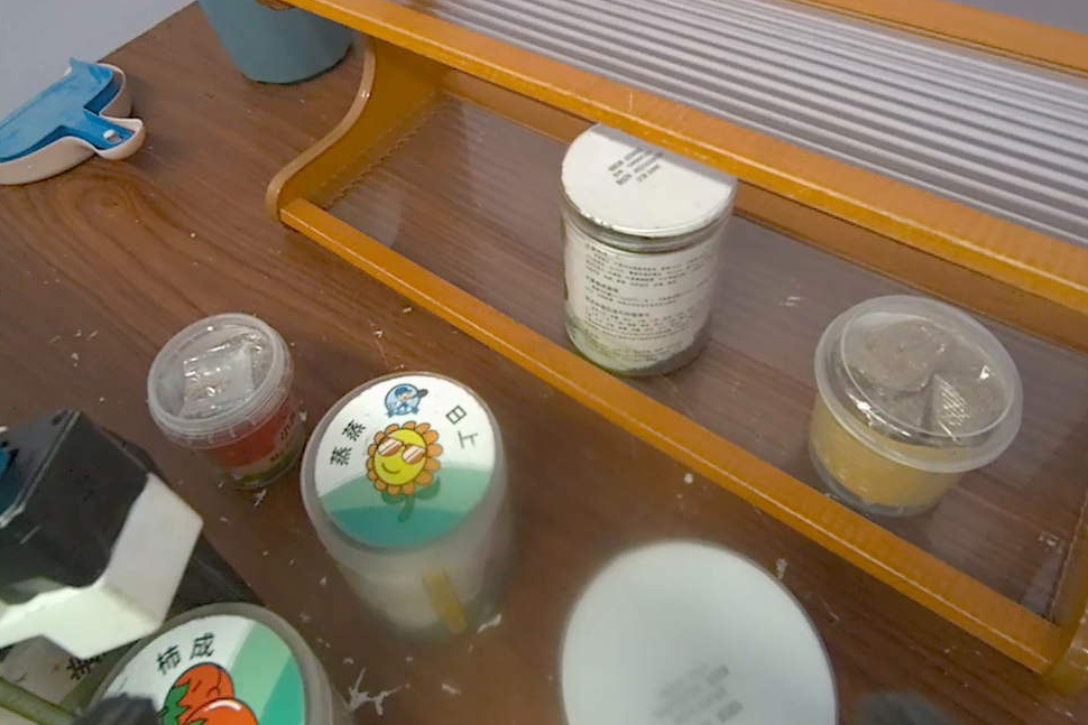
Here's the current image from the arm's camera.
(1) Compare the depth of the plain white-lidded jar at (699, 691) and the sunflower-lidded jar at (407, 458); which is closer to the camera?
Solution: plain white-lidded jar
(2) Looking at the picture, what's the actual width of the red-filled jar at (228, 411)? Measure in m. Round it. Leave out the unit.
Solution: 0.07
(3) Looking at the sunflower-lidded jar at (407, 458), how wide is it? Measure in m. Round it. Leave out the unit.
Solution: 0.08
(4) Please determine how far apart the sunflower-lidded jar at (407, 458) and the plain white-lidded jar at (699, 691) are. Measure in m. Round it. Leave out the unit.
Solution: 0.14
